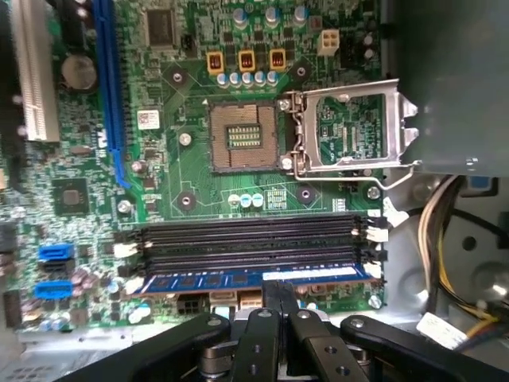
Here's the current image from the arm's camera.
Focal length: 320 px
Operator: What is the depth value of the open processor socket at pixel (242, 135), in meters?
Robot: 0.194 meters.
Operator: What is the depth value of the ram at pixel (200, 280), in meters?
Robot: 0.189 meters.
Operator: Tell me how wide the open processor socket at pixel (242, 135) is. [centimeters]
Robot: Probably around 4.0 centimeters.
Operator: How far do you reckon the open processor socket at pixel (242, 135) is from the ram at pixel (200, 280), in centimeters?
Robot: It's about 9.2 centimeters.
